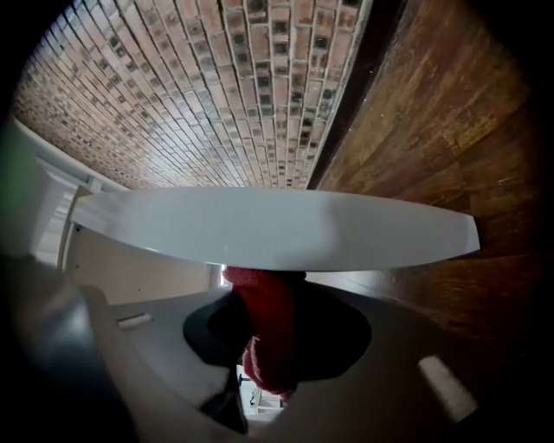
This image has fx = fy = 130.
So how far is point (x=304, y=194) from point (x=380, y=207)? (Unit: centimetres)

Around 5.4 cm

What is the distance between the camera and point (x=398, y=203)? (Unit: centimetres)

Around 7.7 cm

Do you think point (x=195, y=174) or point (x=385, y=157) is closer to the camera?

Point (x=385, y=157)

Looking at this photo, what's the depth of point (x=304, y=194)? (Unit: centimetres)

Around 8.0 cm

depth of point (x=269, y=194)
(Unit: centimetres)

Around 7.6 cm

